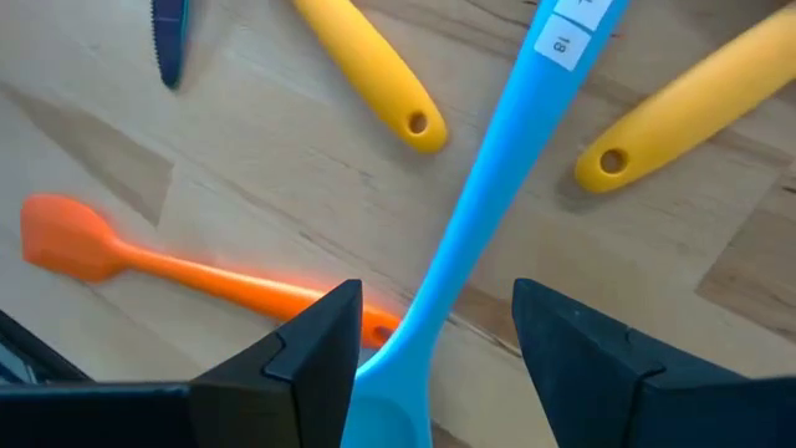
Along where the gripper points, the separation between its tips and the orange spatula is 8.0 cm.
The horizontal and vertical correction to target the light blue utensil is 1.6 cm left and 5.7 cm down.
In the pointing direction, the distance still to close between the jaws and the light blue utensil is 0.9 cm.
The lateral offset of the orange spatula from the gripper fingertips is 17.2 cm left.
